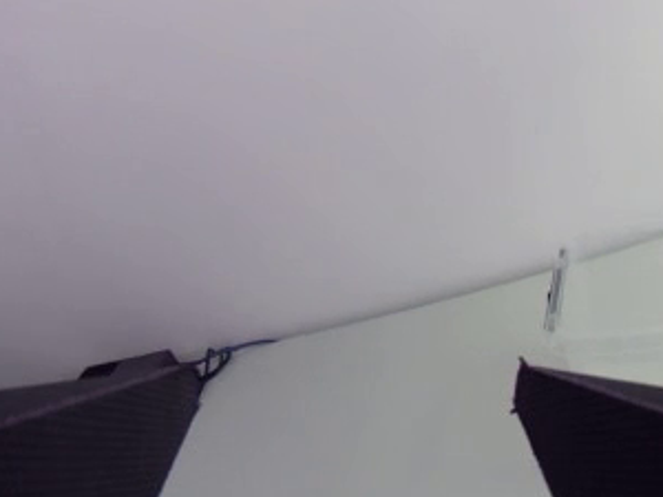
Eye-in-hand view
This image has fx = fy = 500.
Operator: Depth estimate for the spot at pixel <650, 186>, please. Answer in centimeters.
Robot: I'd say 66.6cm.
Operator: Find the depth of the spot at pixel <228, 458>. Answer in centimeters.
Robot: 65.3cm, roughly.
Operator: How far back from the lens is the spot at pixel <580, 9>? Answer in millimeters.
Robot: The camera is 561mm from the spot at pixel <580, 9>.
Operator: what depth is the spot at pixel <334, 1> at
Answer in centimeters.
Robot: That's 60.3cm.
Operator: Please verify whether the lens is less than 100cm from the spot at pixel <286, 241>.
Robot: yep
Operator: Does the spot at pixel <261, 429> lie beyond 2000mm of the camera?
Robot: nope
